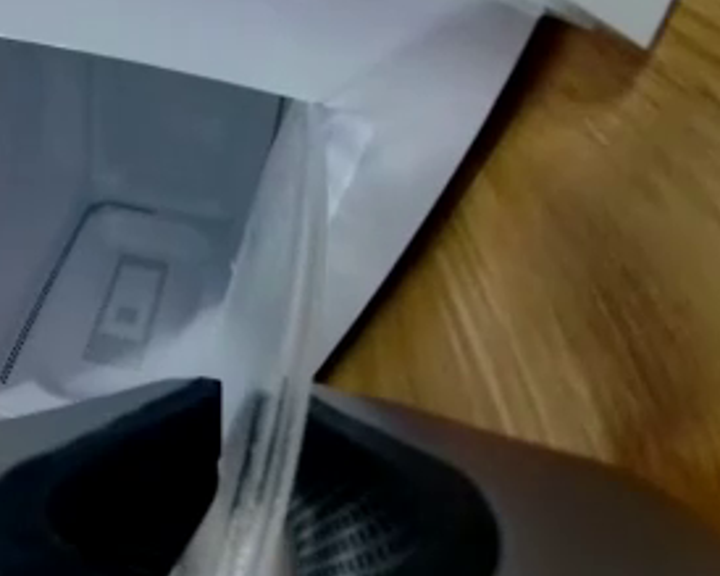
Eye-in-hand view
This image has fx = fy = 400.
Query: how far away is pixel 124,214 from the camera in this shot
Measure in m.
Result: 0.370
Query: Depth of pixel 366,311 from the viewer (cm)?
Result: 19.1
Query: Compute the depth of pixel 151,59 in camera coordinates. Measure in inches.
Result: 2.7
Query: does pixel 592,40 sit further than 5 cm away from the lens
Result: yes
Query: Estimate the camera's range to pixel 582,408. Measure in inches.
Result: 3.5
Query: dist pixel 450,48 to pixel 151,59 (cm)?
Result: 7.0
